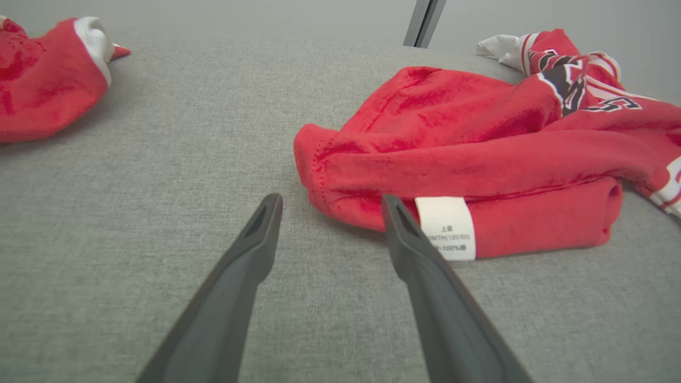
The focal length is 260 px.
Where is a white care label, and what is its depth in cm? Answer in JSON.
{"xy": [445, 217], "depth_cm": 12.3}
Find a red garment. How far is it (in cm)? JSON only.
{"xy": [523, 148], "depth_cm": 14.4}
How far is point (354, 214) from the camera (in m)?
0.13
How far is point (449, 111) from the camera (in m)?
0.20
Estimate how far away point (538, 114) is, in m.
0.16
